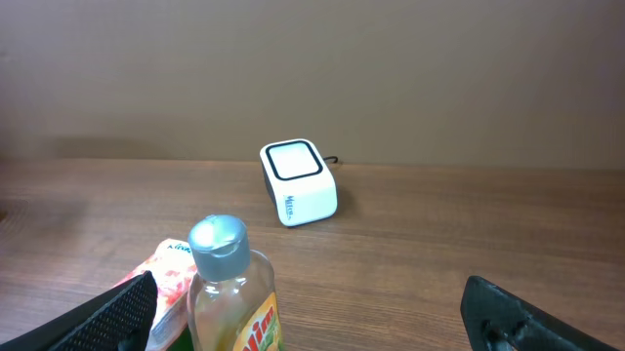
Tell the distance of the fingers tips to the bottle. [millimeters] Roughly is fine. ~96 mm
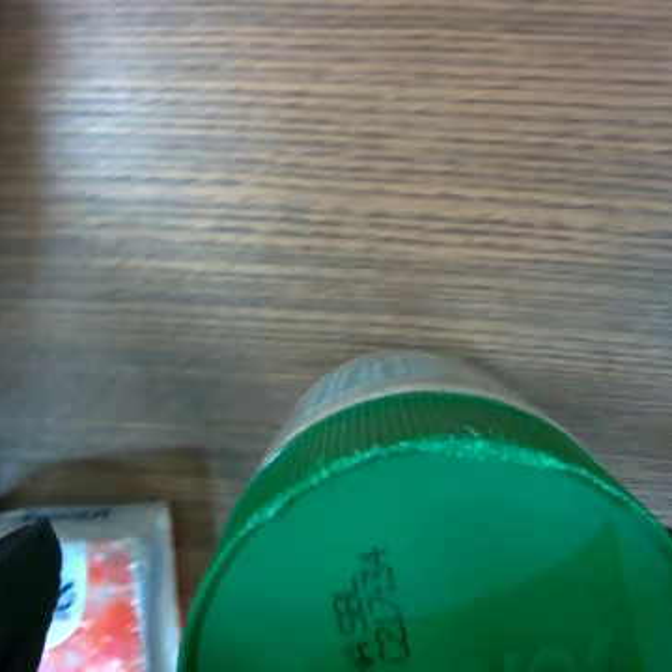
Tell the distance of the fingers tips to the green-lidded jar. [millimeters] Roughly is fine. ~30 mm
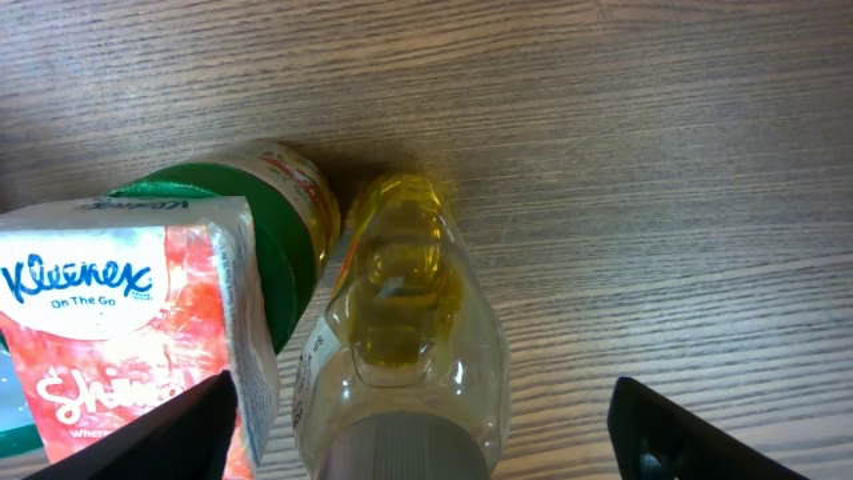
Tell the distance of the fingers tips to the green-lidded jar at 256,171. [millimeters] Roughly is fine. ~89 mm
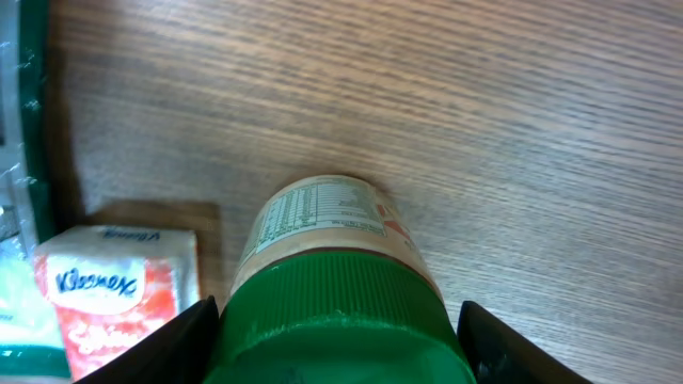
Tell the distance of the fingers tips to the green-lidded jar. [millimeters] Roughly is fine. ~32 mm
